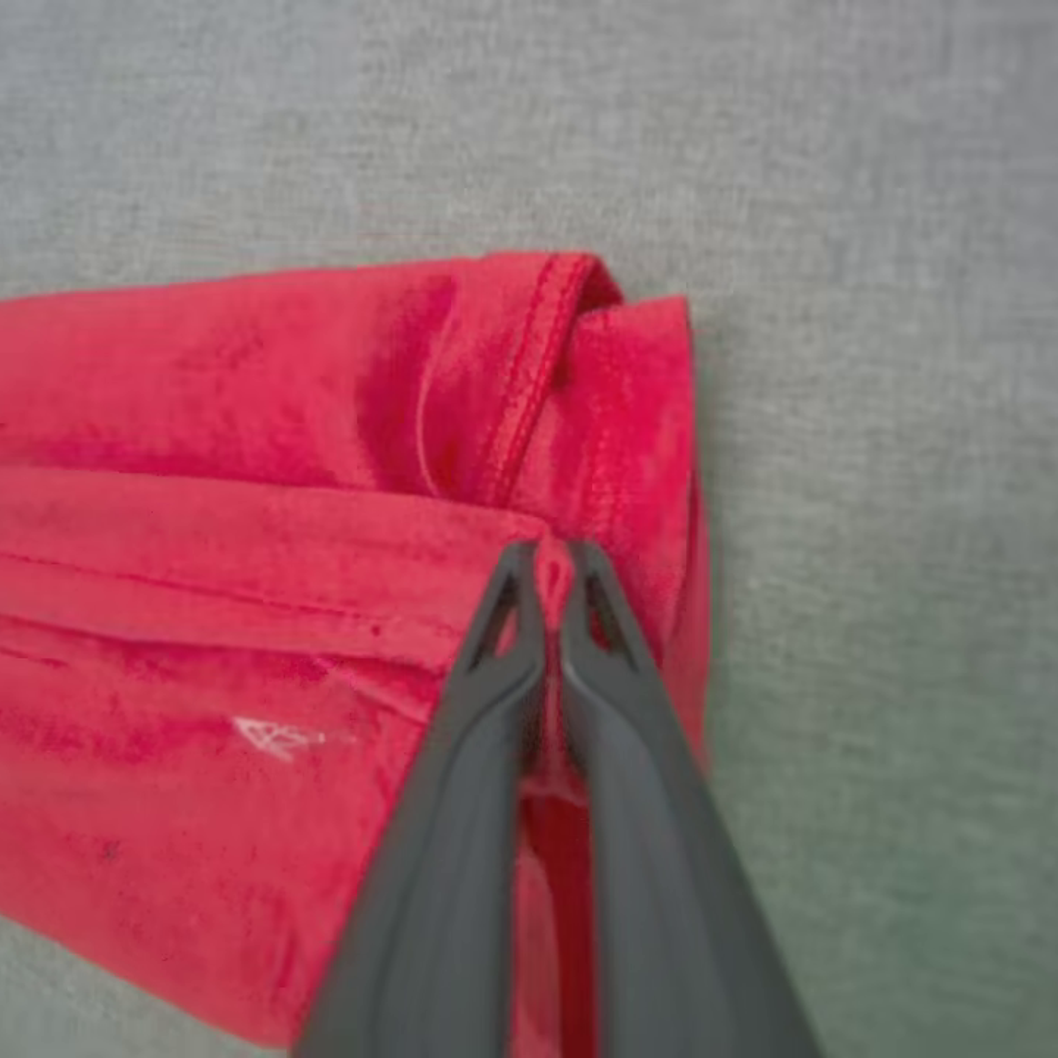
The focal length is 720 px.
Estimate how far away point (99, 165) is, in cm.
17.3
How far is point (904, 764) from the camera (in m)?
0.11
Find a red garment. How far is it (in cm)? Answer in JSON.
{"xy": [91, 531], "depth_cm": 14.2}
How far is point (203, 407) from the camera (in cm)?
13.7
